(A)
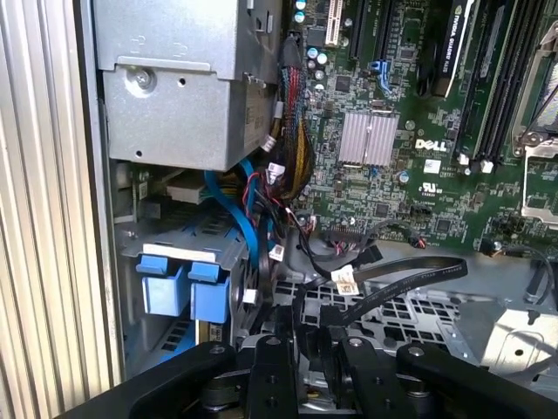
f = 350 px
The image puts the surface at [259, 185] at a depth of 0.247 m.
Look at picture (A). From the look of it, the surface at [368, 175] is 0.307 m from the camera.
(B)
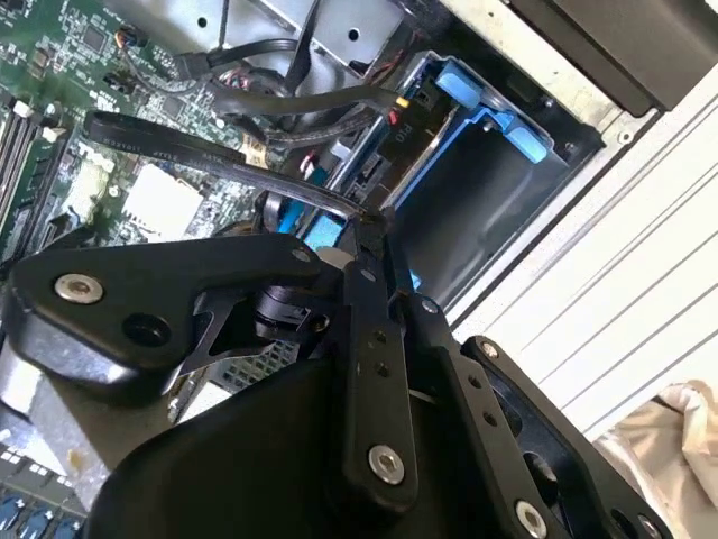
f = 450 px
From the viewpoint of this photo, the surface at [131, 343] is 0.065 m away.
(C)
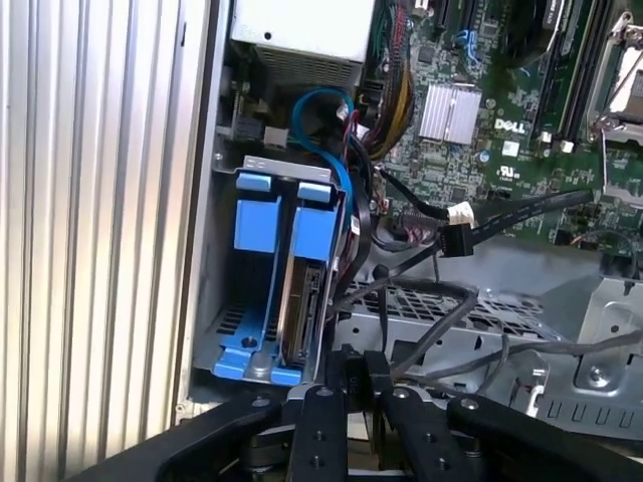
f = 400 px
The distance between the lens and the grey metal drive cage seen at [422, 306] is 0.315 m.
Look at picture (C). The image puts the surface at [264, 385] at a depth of 0.224 m.
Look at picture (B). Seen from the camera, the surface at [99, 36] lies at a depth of 0.275 m.
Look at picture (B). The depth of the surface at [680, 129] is 0.305 m.
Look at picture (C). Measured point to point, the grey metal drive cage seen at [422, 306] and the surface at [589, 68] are 0.232 m apart.
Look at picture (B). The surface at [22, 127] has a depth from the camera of 0.291 m.
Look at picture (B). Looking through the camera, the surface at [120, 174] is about 0.313 m away.
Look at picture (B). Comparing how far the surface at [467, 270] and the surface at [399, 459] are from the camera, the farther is the surface at [467, 270].
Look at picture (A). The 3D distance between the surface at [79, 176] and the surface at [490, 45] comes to 0.287 m.
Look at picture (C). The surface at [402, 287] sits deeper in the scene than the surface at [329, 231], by 0.147 m.
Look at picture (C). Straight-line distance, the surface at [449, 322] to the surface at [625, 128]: 0.223 m.
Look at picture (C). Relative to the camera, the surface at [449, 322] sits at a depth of 0.280 m.
